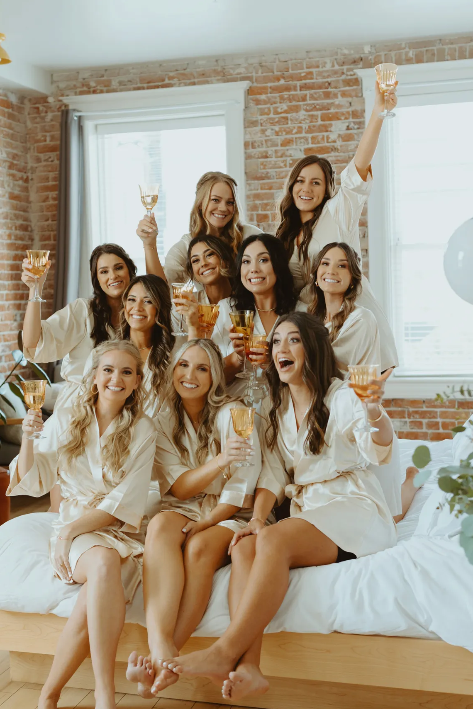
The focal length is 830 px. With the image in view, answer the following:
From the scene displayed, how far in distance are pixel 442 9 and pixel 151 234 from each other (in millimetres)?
2712

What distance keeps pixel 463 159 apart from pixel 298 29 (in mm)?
1407

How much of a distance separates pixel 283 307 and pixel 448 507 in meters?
0.94

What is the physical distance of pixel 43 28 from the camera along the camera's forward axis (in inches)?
199

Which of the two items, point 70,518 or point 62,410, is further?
point 62,410

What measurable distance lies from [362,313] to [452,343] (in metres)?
2.88

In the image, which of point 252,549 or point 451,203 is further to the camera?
point 451,203

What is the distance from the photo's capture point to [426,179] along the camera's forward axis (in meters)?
5.68

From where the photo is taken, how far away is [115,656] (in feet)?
7.89

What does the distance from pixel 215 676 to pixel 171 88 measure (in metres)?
4.64

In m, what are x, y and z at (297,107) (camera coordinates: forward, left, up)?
(5.78, -0.42, 1.73)

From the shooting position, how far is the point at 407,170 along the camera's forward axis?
225 inches

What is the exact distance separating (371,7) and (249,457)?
3319 millimetres

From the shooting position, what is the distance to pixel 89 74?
20.2ft

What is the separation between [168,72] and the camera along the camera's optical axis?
236 inches

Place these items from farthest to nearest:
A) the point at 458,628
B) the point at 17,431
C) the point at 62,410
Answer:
the point at 17,431, the point at 62,410, the point at 458,628

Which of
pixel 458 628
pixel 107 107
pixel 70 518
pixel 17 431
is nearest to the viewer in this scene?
pixel 458 628

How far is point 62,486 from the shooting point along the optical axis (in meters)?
2.80

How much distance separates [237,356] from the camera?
3.14 m

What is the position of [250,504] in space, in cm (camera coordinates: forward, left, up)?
(277, -5, -49)

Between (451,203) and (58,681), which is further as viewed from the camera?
(451,203)

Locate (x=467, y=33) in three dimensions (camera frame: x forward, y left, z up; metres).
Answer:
(5.47, -1.52, 2.12)

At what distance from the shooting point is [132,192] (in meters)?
6.27
